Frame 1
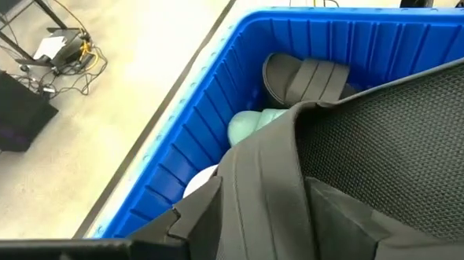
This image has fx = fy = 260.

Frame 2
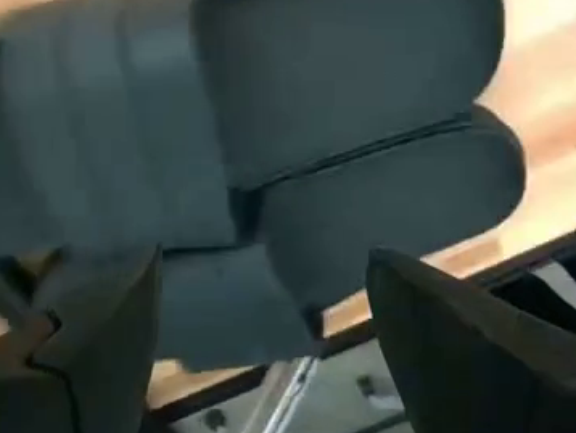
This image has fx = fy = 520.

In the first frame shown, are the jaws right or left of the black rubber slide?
Left
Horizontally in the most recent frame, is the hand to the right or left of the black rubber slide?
Right
